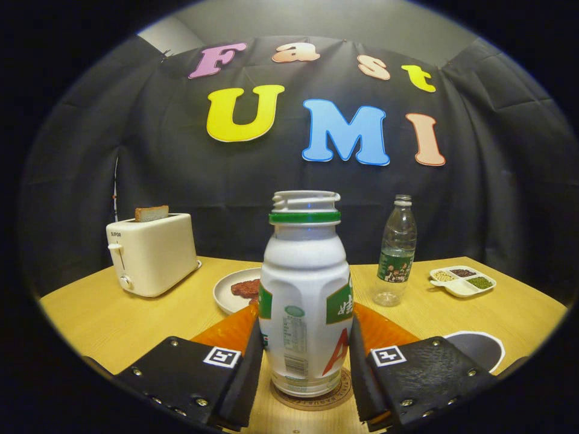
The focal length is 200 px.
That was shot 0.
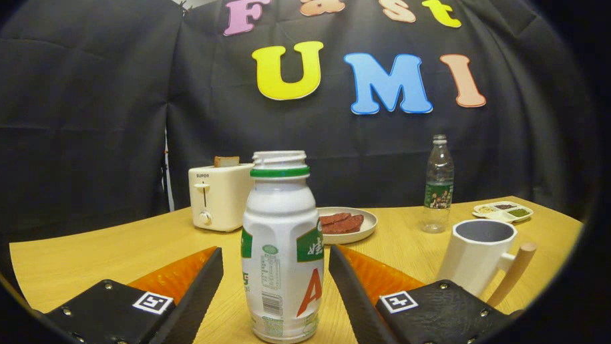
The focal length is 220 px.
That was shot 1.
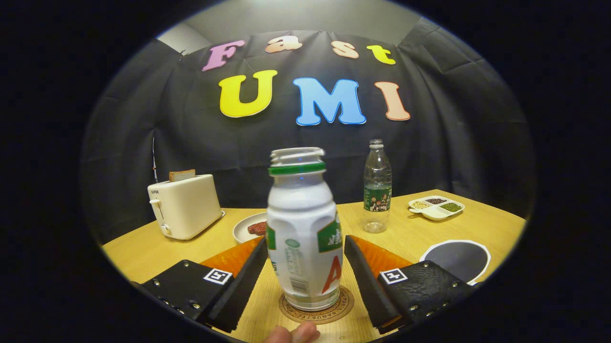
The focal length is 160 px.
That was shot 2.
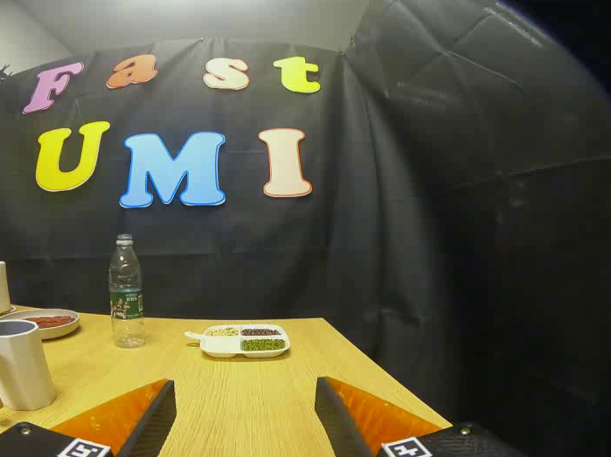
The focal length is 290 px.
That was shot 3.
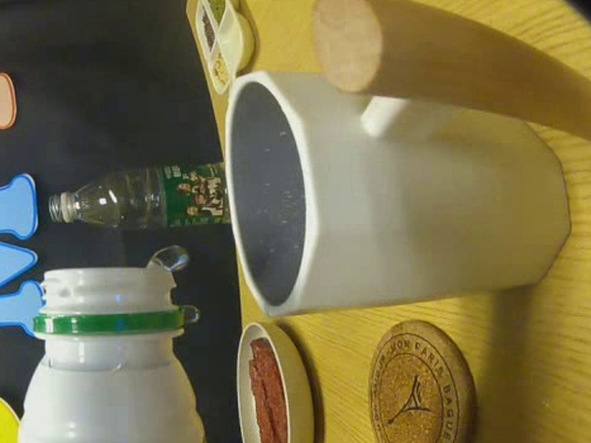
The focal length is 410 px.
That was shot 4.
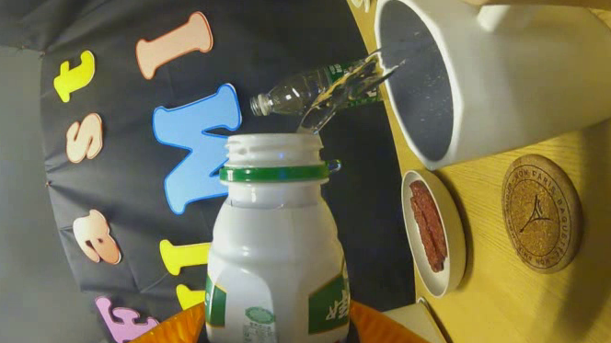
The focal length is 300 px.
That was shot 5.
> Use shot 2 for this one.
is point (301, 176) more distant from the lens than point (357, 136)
No.
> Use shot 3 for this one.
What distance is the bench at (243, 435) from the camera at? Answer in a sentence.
The camera's distance to the bench at (243, 435) comes out to 7.3 inches.
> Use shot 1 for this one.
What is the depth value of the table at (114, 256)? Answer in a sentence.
Measured from the camera, the table at (114, 256) is 8.7 inches away.
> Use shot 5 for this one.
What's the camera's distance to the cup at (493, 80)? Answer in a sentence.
Measured from the camera, the cup at (493, 80) is 2.7 inches away.
